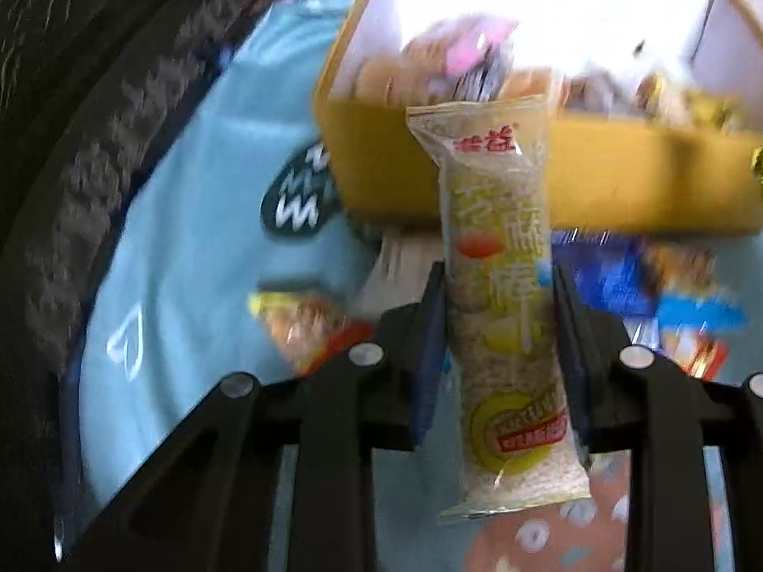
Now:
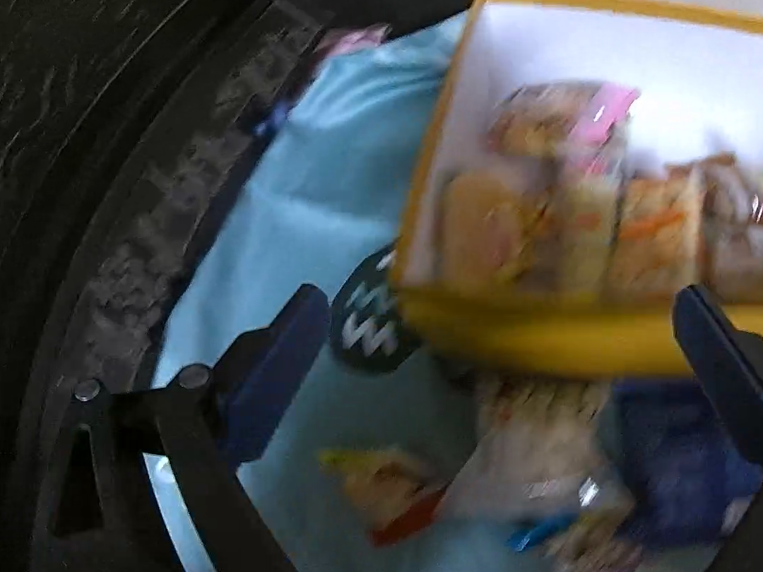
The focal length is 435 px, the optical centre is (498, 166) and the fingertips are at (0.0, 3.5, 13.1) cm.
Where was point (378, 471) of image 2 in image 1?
[299, 308]
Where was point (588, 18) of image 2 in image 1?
out of view
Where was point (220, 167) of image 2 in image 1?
[179, 85]
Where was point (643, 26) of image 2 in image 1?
out of view
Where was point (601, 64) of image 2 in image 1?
[491, 2]
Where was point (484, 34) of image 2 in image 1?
out of view
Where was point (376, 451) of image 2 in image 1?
[297, 295]
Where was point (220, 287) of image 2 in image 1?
[173, 183]
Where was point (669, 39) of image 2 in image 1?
out of view
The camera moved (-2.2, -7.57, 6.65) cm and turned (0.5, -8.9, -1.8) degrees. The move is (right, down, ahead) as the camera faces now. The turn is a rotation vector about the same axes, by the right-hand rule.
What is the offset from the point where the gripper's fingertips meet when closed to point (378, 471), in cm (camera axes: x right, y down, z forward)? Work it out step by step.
Match in image 1: (299, 308)
Lens distortion: too large to triangulate
Depth by eye ≈ 18.3 cm
Right of the camera ≈ -6.3 cm
Down from the camera ≈ 16.2 cm
From the fingertips = (right, down, depth) - fingertips = (-6.3, 16.2, 18.3) - (0.0, 3.5, 13.1) = (-6.3, 12.7, 5.2) cm
Between the fingers? no
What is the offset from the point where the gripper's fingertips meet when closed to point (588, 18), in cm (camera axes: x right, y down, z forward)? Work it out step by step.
Match in image 1: out of view, so can't triangulate
Depth by eye ≈ 30.0 cm
Right of the camera ≈ 6.6 cm
Down from the camera ≈ -10.8 cm
From the fingertips = (right, down, depth) - fingertips = (6.6, -10.8, 30.0) - (0.0, 3.5, 13.1) = (6.6, -14.3, 16.9) cm
Between the fingers? no
